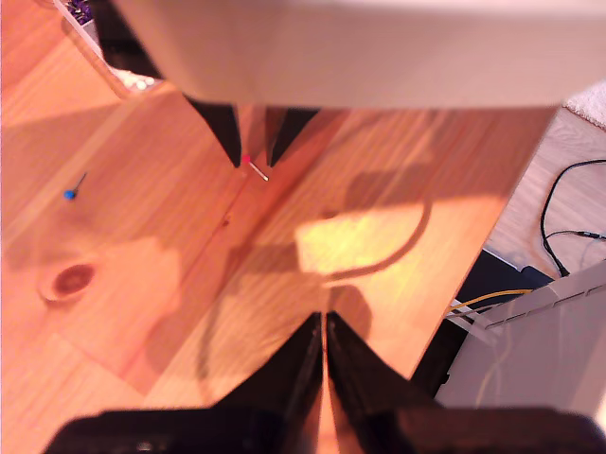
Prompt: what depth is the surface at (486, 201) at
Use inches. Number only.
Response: 8.0

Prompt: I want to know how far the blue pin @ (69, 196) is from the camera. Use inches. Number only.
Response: 7.5

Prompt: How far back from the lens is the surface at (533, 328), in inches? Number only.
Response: 21.0

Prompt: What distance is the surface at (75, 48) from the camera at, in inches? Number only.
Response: 8.4

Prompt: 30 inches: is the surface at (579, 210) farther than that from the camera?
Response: Yep

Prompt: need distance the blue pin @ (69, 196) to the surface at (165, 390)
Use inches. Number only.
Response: 3.7

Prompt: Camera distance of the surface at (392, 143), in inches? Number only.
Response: 8.2

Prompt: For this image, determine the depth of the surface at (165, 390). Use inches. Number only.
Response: 6.9

